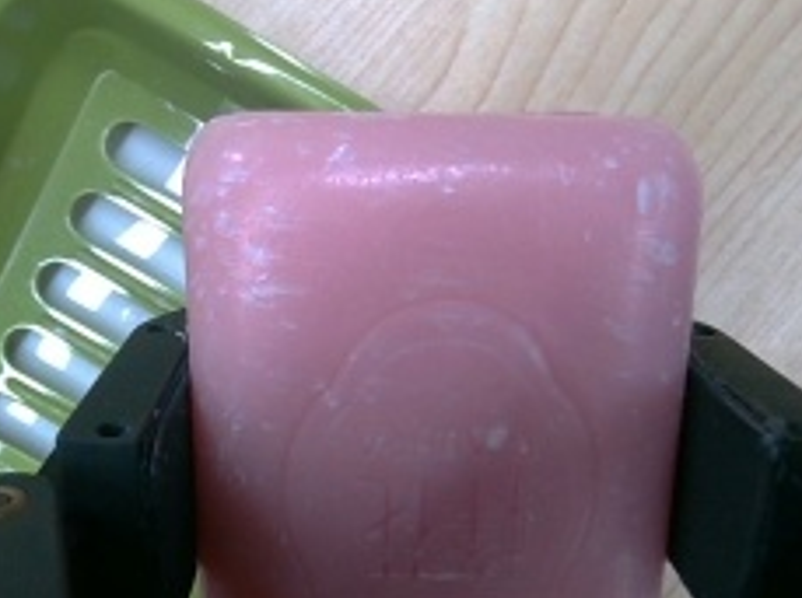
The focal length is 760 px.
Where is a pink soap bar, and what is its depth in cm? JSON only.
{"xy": [443, 257], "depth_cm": 7.1}
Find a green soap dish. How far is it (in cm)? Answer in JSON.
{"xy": [19, 257], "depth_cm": 17.1}
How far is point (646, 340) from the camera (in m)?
0.074
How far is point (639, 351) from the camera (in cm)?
7.4
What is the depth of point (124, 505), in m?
0.071
